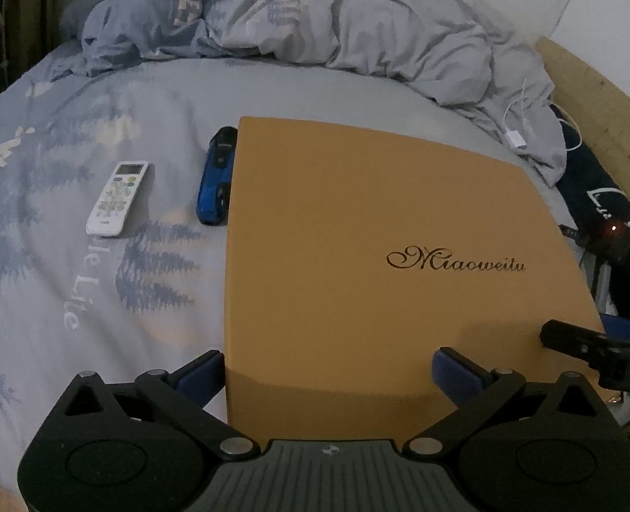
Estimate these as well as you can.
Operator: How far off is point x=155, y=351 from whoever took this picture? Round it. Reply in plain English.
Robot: Point x=155, y=351 sits 24 cm from the camera.
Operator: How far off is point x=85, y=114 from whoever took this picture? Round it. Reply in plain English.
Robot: Point x=85, y=114 sits 42 cm from the camera.
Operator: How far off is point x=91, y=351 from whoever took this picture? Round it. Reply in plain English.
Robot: Point x=91, y=351 sits 22 cm from the camera.
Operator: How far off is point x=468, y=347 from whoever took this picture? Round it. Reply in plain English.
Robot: Point x=468, y=347 sits 15 cm from the camera.
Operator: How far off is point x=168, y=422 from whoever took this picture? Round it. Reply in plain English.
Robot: Point x=168, y=422 sits 7 cm from the camera.
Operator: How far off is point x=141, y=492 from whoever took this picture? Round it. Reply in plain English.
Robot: Point x=141, y=492 sits 4 cm from the camera.
